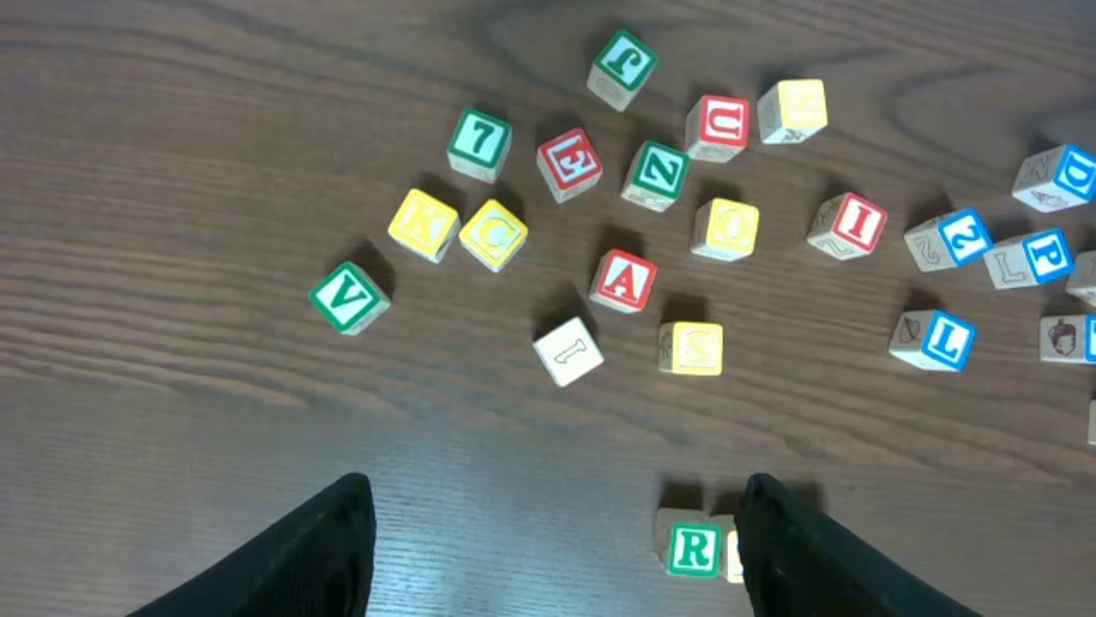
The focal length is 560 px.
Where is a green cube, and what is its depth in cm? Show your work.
Location: (348, 299)
Endpoints: (327, 276), (370, 322)
Apparent span = √((370 − 327)² + (322 − 276)²) = 63 px
True span ≈ 3.5 cm
Depth = focal length × true span / apparent span = 560 × 3.5 / 63 = 31.1 cm
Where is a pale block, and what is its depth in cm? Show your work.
Location: (569, 352)
Endpoints: (554, 329), (582, 374)
Apparent span = √((582 − 554)² + (374 − 329)²) = 53 px
True span ≈ 3.0 cm
Depth = focal length × true span / apparent span = 560 × 3.0 / 53 = 31.7 cm
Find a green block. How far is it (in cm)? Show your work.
Location: (694, 554)
Endpoints: (692, 577), (696, 524)
Apparent span = √((696 − 692)² + (577 − 524)²) = 53 px
True span ≈ 3.0 cm
Depth = focal length × true span / apparent span = 560 × 3.0 / 53 = 31.7 cm
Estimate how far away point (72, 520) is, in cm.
31.6
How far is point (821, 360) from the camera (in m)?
0.365
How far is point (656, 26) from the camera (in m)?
0.370
